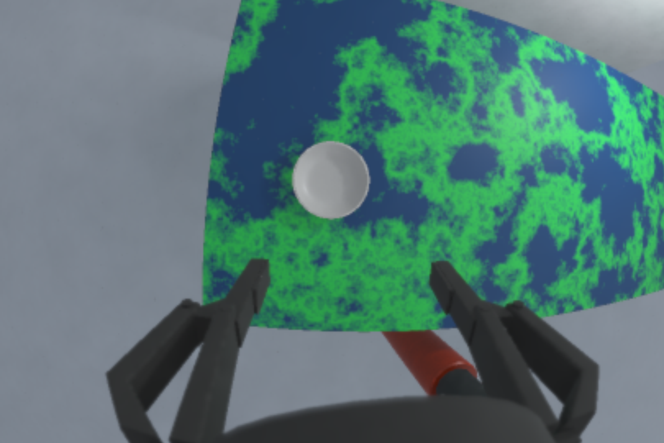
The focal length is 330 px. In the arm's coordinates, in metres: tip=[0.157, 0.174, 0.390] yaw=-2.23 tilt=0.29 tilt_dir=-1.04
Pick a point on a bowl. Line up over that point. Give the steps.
Bowl: pixel (330, 179)
Where the gripper would land: (314, 227)
Gap right in the image: about 0.021 m
Gap up in the image: about 0.068 m
Image right, in the arm's axes = (cos(yaw), sin(yaw)) = (cos(-2.23), sin(-2.23)) = (-0.612, -0.790)
Image up, in the arm's axes = (-sin(yaw), cos(yaw)) = (0.790, -0.612)
Move = gap right * image right + gap up * image up = 0.021 * (-0.612, -0.790) + 0.068 * (0.790, -0.612) = (0.041, -0.058) m
New position = tip + move = (0.157, 0.174) + (0.041, -0.058) = (0.198, 0.116) m
Distance to move = sqrt(0.041^2 + (-0.058)^2) = 0.071 m
Lined up before moving (within 0.02 m)? 0.071 >= 0.02, so no
